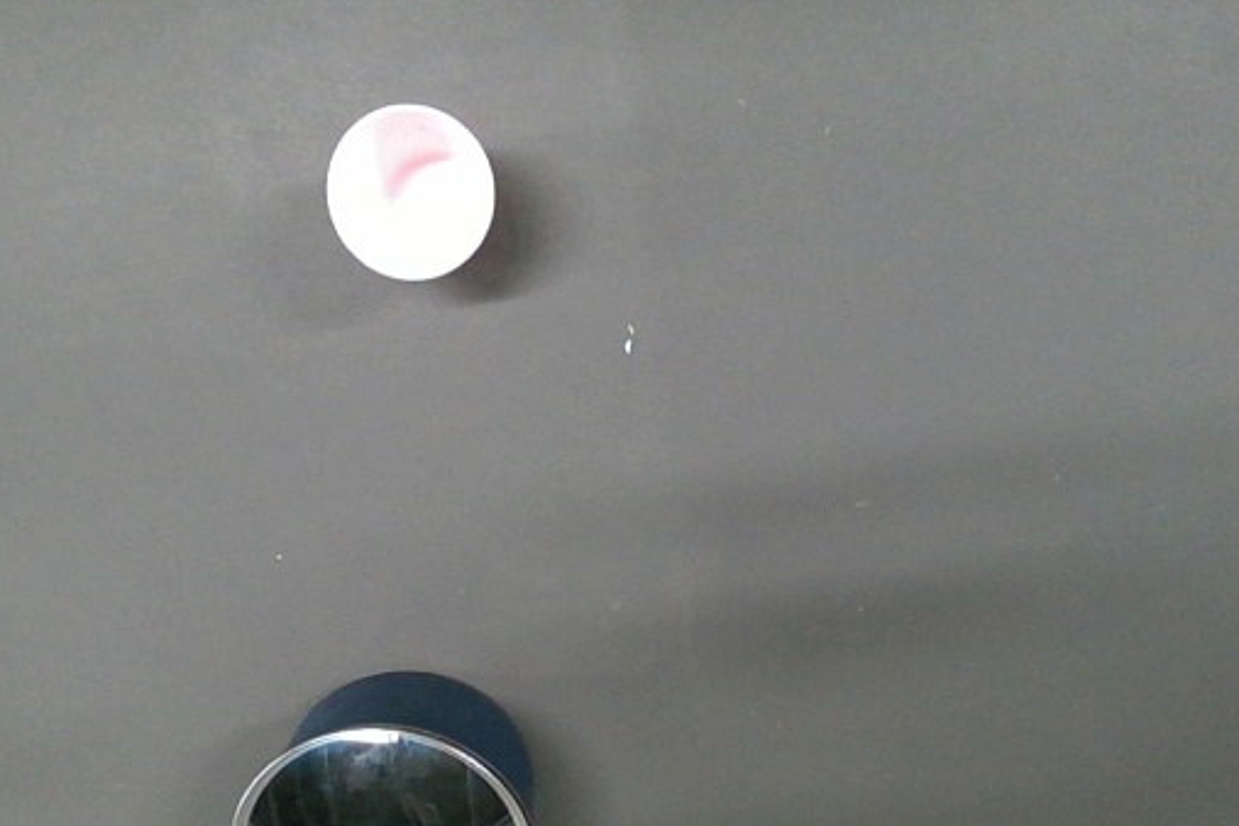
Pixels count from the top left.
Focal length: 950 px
Prompt: Would the pink cup make it through a 0.2m-wide passage?
Response: Yes.

Prompt: Looking at this photo, what's the depth of the pink cup?
Response: About 0.501m.

